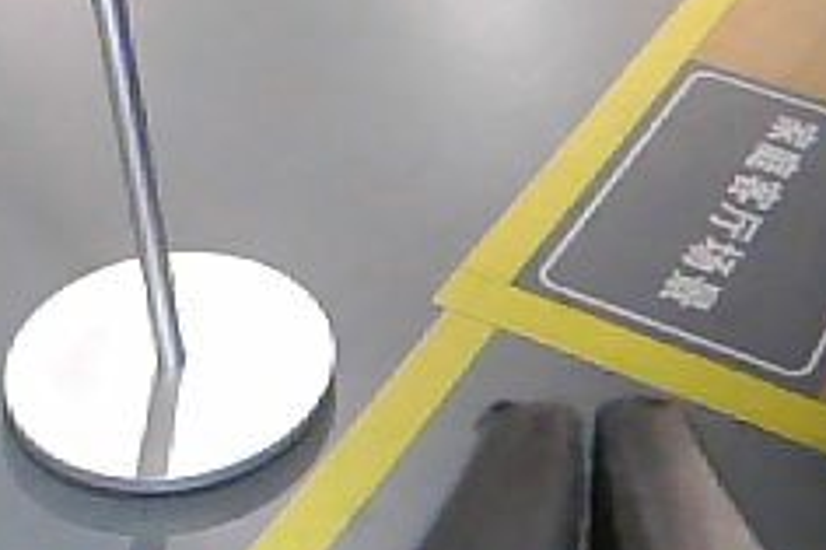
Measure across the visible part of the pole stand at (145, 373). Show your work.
Actual size ≈ 27.2 cm
Edge pixels: (5, 373), (330, 373)
Size in the image = 330 - 5 = 325 px
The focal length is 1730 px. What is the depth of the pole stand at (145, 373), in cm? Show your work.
Depth = focal length * actual size / size in the image = 1730 * 27.2 / 325 = 144.8 cm
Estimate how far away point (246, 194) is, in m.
1.751
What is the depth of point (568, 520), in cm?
9.9
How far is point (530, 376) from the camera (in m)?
1.548
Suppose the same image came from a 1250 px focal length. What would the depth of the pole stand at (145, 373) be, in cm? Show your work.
Depth = focal length * actual size / size in the image = 1250 * 27.2 / 325 = 104.6 cm
